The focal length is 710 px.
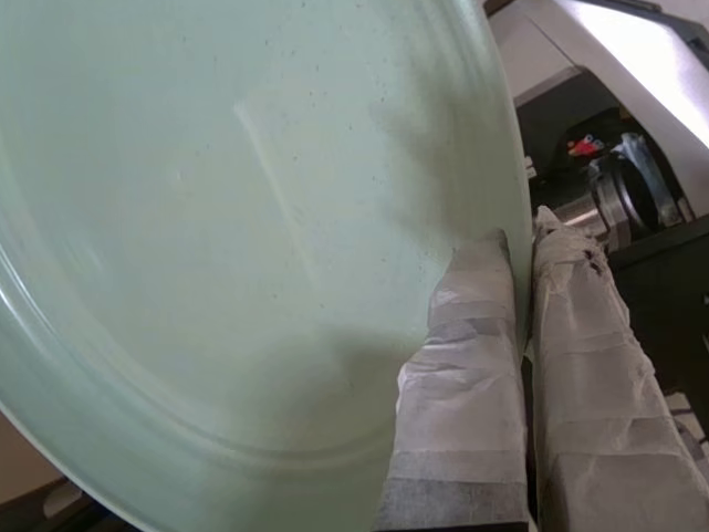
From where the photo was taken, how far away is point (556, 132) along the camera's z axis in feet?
2.58

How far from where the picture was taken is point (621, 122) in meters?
0.73

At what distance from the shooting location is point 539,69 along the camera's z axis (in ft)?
2.48

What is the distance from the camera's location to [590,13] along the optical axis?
0.70 meters

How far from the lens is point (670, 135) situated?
688 millimetres

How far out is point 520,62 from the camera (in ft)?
2.48

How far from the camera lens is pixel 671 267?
0.25m
